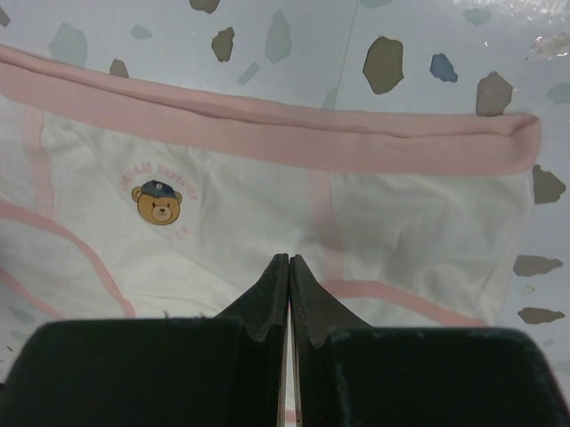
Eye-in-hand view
Q: The garment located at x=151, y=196: left or right of the hand?
A: left
Q: My fingers vs the darker pink edging located at x=12, y=213: how far apart, left to right (cm)?
A: left: 15.8 cm
Q: Sideways move to line up with the pink waistband located at x=312, y=138, please. (Unit: cm)
A: right: 1.0 cm
